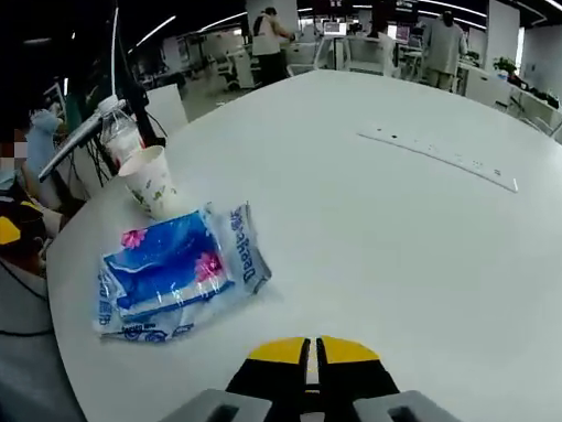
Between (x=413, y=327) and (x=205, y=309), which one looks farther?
(x=205, y=309)

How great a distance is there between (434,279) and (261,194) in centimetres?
21.9

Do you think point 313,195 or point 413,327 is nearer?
point 413,327

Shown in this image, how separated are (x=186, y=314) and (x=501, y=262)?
318mm

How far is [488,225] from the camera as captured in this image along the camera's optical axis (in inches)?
7.68

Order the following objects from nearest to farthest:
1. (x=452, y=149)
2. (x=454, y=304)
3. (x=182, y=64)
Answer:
(x=454, y=304) < (x=452, y=149) < (x=182, y=64)

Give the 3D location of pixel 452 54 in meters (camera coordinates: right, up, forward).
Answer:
(1.652, 1.656, 1.471)

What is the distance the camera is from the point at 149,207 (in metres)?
0.280

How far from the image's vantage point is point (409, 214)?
0.756ft

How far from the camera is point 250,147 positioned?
1.297ft

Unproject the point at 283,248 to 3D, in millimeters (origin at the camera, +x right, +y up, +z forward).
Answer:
(3, -36, 225)

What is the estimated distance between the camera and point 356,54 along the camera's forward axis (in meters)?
2.001

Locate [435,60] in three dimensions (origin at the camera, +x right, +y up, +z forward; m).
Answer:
(1.537, 1.634, 1.646)

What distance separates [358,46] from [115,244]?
2.651 meters

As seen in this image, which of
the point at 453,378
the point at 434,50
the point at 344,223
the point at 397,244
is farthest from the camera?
the point at 434,50

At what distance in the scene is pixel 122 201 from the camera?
35.6 cm

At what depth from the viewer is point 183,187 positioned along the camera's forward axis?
13.33 inches

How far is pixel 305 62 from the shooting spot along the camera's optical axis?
254.7cm

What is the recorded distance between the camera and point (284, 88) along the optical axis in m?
0.682

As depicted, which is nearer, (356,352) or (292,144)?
(356,352)

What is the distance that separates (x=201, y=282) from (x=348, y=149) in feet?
0.926

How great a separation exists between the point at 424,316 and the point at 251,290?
0.476 ft

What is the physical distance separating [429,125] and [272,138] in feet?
1.064
